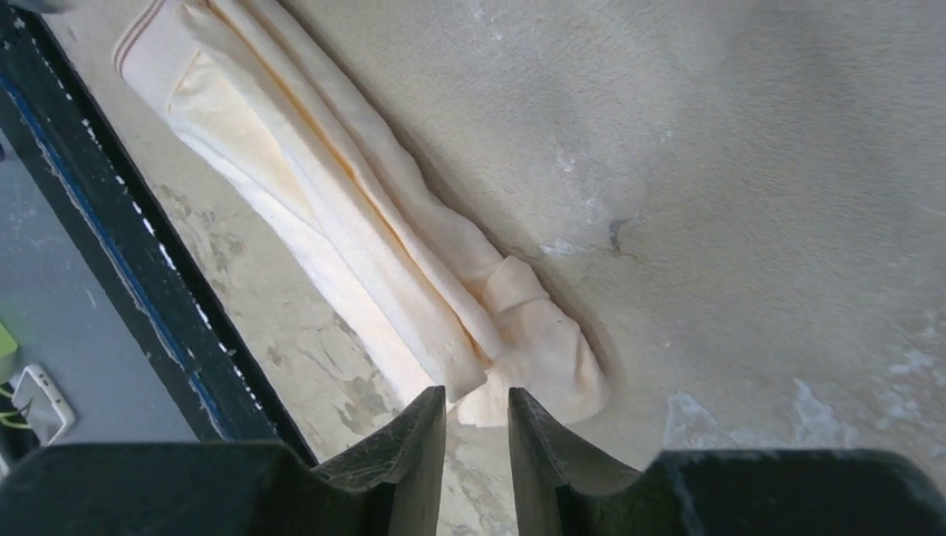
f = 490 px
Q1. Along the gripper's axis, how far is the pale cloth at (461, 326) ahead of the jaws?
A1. 0.026 metres

